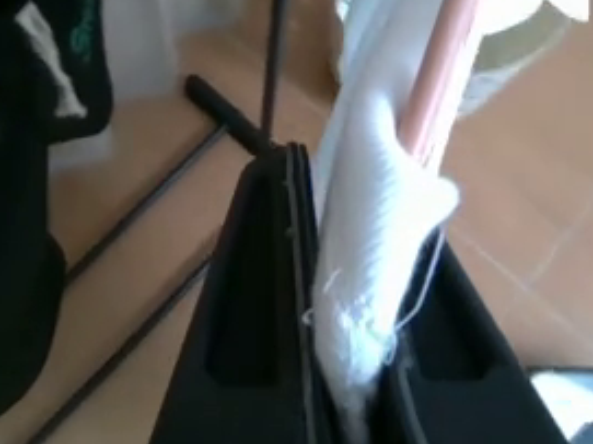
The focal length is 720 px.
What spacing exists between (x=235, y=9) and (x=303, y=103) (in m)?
0.237

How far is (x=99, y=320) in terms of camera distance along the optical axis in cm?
126.4

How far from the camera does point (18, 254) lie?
1.390 ft

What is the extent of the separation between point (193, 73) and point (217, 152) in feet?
0.551

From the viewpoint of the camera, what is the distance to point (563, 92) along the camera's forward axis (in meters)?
1.462

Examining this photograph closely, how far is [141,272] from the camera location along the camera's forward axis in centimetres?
129.3

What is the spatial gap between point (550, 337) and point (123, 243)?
793 mm

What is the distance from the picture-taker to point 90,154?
132.8cm

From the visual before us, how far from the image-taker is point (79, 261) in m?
1.273

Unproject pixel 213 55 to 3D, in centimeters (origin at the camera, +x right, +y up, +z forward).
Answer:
(-16.9, 33.5, 141.3)

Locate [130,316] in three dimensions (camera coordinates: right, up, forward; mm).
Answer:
(-300, -169, 1269)

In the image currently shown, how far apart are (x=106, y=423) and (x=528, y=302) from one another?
2.570 ft

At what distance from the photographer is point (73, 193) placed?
4.340ft

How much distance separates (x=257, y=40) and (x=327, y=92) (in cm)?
18.0

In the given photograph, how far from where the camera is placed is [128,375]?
1243mm

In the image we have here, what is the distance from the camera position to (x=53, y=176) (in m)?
1.330

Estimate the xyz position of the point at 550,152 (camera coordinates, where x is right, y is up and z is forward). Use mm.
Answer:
(500, 139, 1417)
